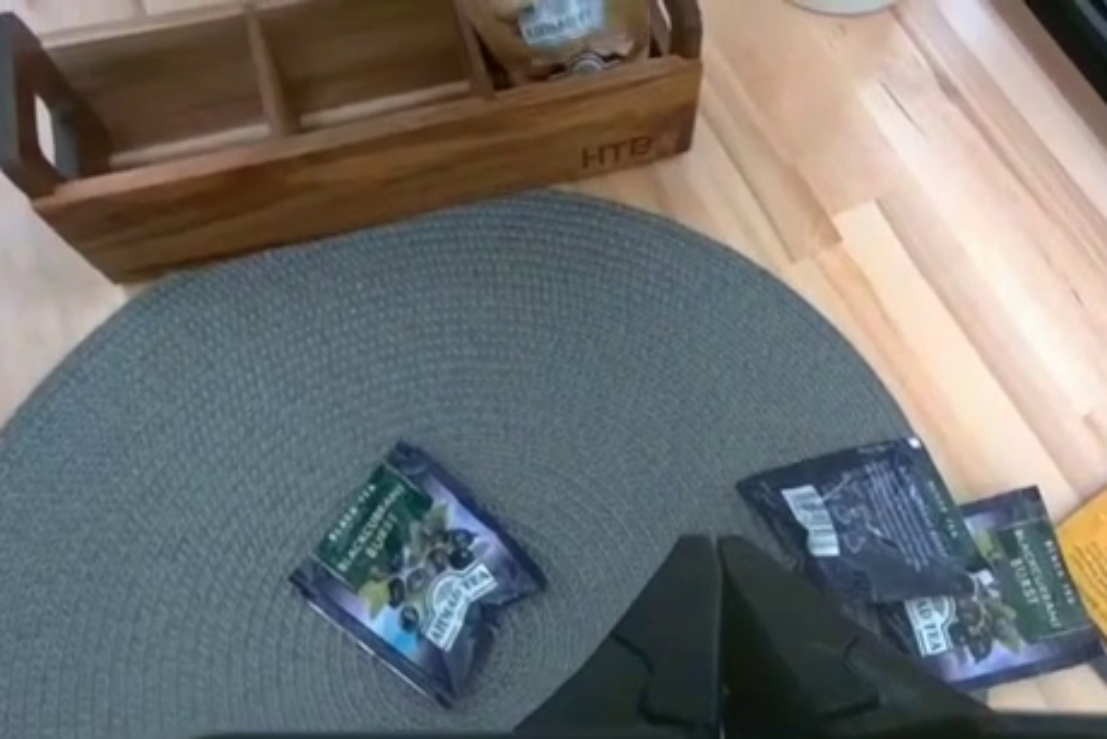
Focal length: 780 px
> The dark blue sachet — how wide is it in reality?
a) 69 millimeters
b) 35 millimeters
a) 69 millimeters
